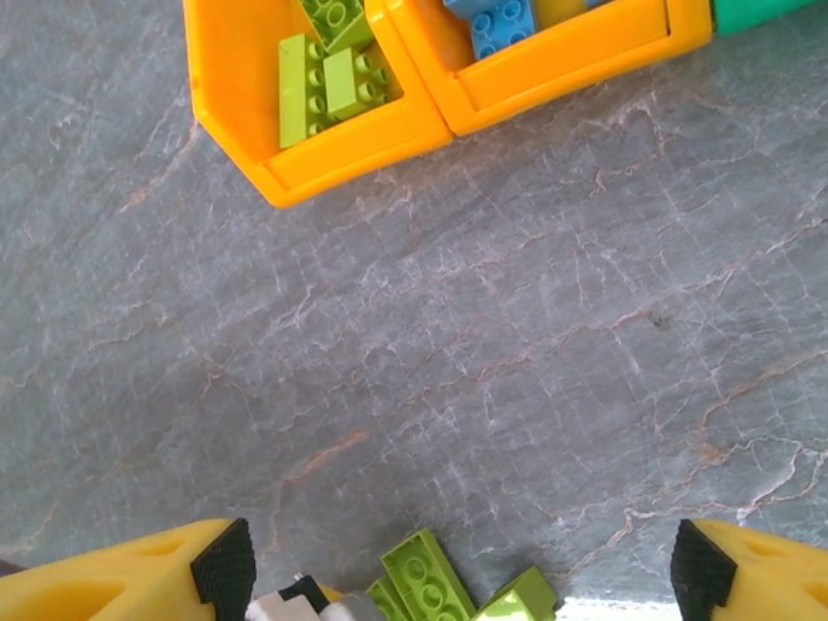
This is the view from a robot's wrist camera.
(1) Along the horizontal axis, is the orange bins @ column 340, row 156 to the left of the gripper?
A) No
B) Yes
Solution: B) Yes
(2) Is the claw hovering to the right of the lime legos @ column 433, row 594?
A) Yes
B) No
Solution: A) Yes
